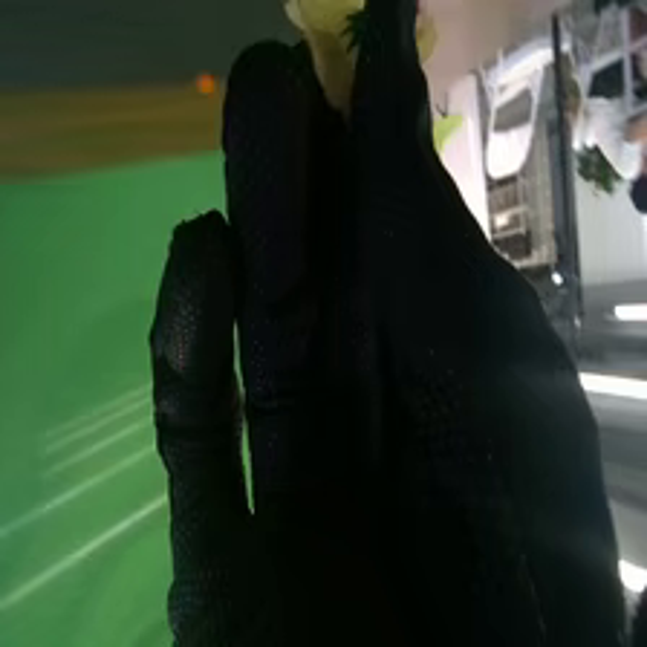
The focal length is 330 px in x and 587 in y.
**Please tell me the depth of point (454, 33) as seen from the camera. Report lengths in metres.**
0.351 metres

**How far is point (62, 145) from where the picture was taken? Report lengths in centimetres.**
27.9 centimetres

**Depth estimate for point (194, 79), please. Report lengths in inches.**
10.6 inches

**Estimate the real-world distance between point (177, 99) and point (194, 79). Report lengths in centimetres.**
2.6 centimetres

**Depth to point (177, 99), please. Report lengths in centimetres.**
28.3 centimetres

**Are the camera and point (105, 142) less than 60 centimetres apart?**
yes

